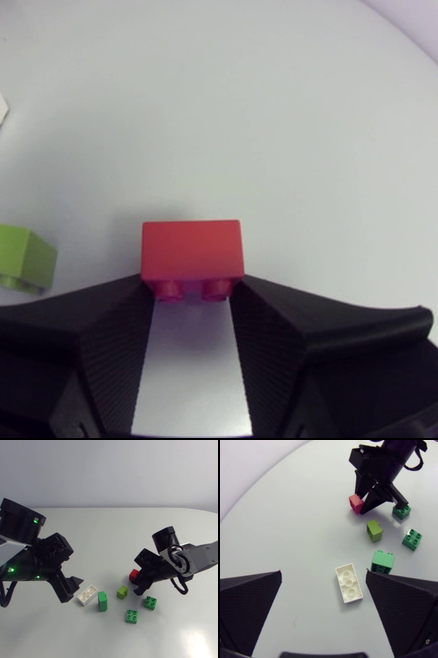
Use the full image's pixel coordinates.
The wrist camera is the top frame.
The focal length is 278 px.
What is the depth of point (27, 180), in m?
0.130
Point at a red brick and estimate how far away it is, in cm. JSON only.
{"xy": [192, 252], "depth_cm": 9.1}
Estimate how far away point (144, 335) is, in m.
0.090
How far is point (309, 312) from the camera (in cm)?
5.3
